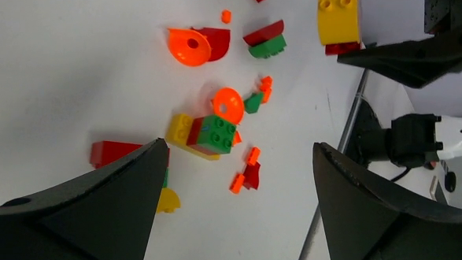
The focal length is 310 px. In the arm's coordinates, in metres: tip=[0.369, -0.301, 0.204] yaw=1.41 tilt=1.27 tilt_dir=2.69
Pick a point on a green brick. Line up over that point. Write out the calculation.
Green brick: pixel (217, 131)
Spot straight below the gripper: (106, 168)
Error right in the image ~ 0.086 m
Error up in the image ~ 0.040 m
Image right, in the arm's axes = (cos(yaw), sin(yaw)) = (cos(1.41), sin(1.41)) = (0.160, 0.987)
Image up, in the arm's axes = (-sin(yaw), cos(yaw)) = (-0.987, 0.160)
Move = error right * image right + error up * image up = 0.086 * (0.160, 0.987) + 0.040 * (-0.987, 0.160) = (-0.026, 0.091) m
Target = tip + move = (0.369, -0.301) + (-0.026, 0.091) = (0.343, -0.210) m
Distance to move = sqrt((-0.026)**2 + 0.091**2) = 0.095 m
Lined up to begin with (within 0.02 m)? 0.095 >= 0.02, so no
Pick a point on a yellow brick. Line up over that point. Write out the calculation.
Yellow brick: pixel (338, 5)
Spot straight below the gripper: (106, 168)
Error right in the image ~ 0.104 m
Error up in the image ~ 0.129 m
Image right, in the arm's axes = (cos(yaw), sin(yaw)) = (cos(1.41), sin(1.41)) = (0.160, 0.987)
Image up, in the arm's axes = (-sin(yaw), cos(yaw)) = (-0.987, 0.160)
Move = error right * image right + error up * image up = 0.104 * (0.160, 0.987) + 0.129 * (-0.987, 0.160) = (-0.111, 0.123) m
Target = tip + move = (0.369, -0.301) + (-0.111, 0.123) = (0.258, -0.178) m
Distance to move = sqrt((-0.111)**2 + 0.123**2) = 0.166 m
Lined up to begin with (within 0.02 m)? 0.166 >= 0.02, so no
